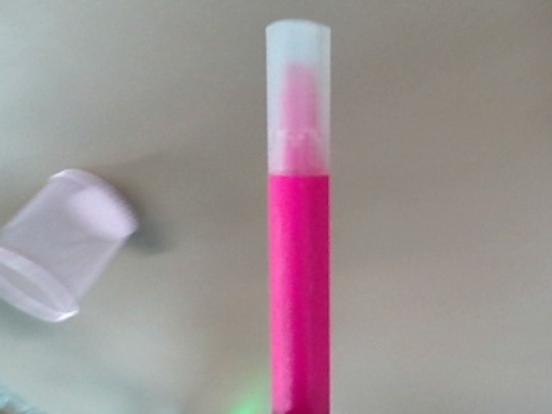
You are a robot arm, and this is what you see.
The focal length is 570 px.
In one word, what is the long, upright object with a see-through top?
Marker
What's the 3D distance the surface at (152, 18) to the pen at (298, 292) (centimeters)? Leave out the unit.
26
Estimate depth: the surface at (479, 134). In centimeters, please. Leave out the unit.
30
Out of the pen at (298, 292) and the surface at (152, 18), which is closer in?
pen at (298, 292)
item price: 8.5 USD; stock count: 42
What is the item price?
8.5 USD
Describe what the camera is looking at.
A bright pink marker with a clear, whitish cap stands upright in the middle of the view, in front of a plain grey-beige surface. To the left, a translucent, pale pinkish cup-shaped item lies on its side. There is a small green glow near the bottom edge.
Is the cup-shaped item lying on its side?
Yes, it is lying on its side.
